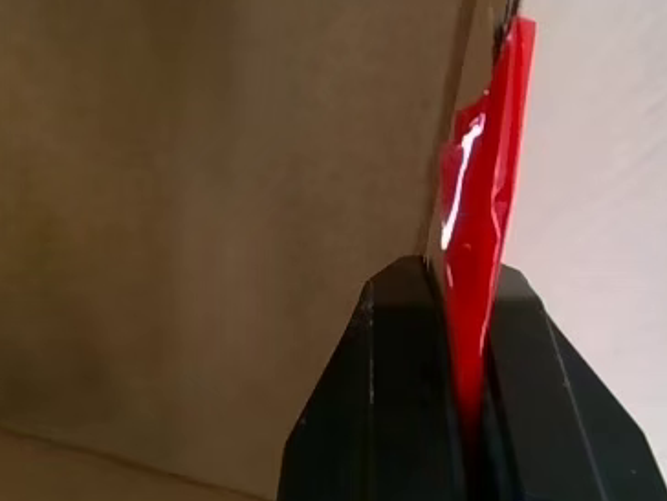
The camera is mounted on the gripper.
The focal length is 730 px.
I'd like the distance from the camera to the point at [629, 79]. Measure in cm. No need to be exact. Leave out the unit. 16
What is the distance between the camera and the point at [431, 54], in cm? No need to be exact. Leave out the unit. 15
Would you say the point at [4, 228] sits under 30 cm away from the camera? Yep.
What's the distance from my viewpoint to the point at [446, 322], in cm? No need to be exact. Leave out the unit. 7
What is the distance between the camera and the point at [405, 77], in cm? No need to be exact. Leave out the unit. 15
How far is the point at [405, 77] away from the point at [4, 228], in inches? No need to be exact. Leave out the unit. 4
